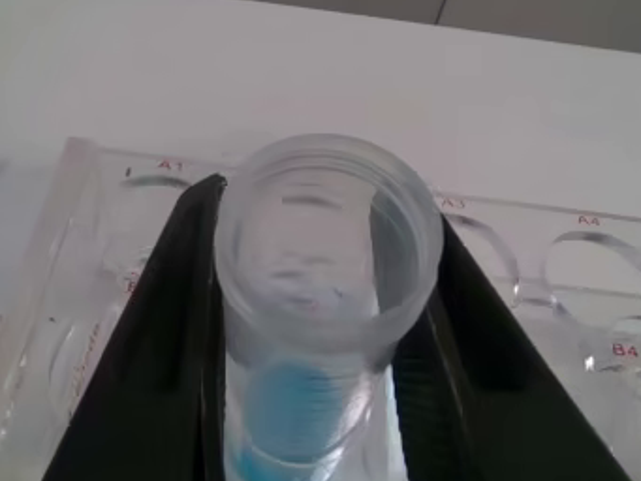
### Is the spot at <384, 49> in excess of 60 centimetres from the lens? Answer yes or no.
No.

### Is the spot at <414, 151> in excess of 10 centimetres from the lens? Answer yes or no.
Yes.

### Is the spot at <32, 429> in excess of 39 centimetres from the lens? Answer yes or no.
No.

### Is the spot at <578, 145> in excess of 10 centimetres from the lens? Answer yes or no.
Yes.

### Is the spot at <380, 61> in excess of 41 centimetres from the lens? Answer yes or no.
No.

### Is the spot at <546, 442> in excess of 4 centimetres from the lens? Answer yes or no.
Yes.

### If you measured straight from the spot at <339, 124> to the spot at <546, 442> with a ruler, what would you get?
About 20.3 centimetres.

